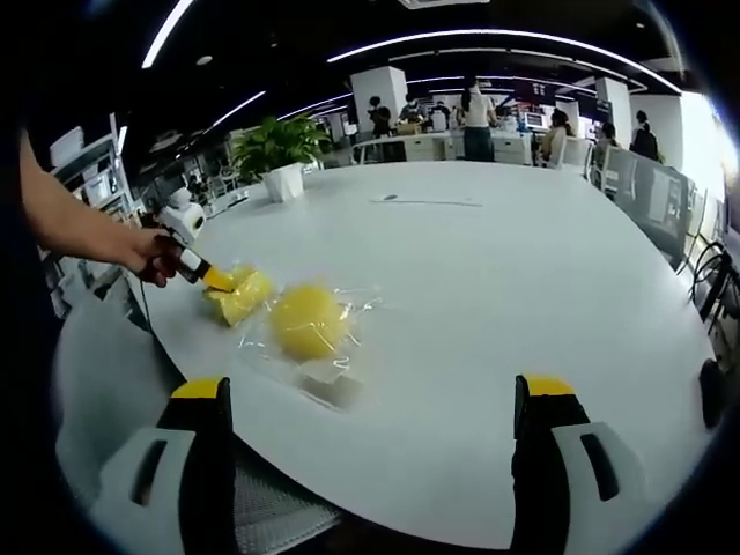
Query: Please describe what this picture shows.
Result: The picture shows a wide-angle view of an office in which a gripper faces a white table holding yellow items and a potted plant, while a hand reaches in from the left and several people are visible in the background.
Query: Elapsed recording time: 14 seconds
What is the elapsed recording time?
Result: 14 seconds
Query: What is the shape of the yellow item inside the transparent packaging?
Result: The yellow item appears to be roughly round.
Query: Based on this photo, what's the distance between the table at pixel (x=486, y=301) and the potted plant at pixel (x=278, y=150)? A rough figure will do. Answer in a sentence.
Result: The 3D distance between the table at pixel (x=486, y=301) and the potted plant at pixel (x=278, y=150) comes to 798 mm.
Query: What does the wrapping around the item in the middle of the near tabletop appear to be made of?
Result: The wrapping appears to be made of clear plastic.
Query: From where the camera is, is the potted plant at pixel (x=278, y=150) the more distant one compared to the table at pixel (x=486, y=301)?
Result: Yep.
